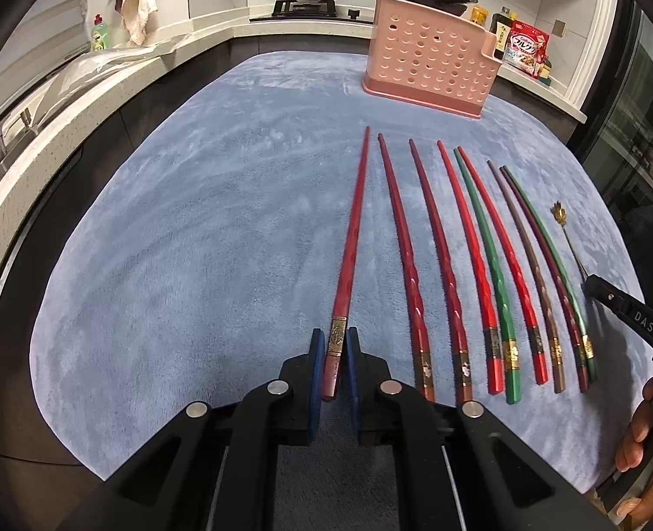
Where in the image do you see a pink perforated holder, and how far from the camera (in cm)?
(428, 58), 24.5 cm

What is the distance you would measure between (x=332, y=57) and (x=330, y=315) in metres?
0.519

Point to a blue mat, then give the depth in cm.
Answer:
[203,244], 15.4 cm

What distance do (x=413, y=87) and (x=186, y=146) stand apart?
0.289 m

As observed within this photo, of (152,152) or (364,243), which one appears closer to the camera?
(364,243)

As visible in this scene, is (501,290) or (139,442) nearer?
(139,442)

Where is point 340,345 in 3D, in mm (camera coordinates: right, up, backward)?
(7, -39, -126)

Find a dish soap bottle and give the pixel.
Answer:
(99, 32)

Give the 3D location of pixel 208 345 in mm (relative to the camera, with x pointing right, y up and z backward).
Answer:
(-61, -41, -123)

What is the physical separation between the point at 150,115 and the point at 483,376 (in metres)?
0.585

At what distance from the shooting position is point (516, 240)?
182mm

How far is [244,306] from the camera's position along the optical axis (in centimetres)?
13.6

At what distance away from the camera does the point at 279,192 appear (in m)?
0.181

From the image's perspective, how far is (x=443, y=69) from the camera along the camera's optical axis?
0.839 feet

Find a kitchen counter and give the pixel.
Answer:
(77, 105)

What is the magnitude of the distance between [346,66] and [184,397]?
507 mm

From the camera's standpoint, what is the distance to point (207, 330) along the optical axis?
127 millimetres

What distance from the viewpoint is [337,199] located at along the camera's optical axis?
181 mm

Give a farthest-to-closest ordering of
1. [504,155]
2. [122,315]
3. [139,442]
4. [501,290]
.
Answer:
[504,155], [501,290], [122,315], [139,442]

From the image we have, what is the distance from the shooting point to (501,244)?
0.176 metres

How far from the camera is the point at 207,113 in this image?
0.250 meters
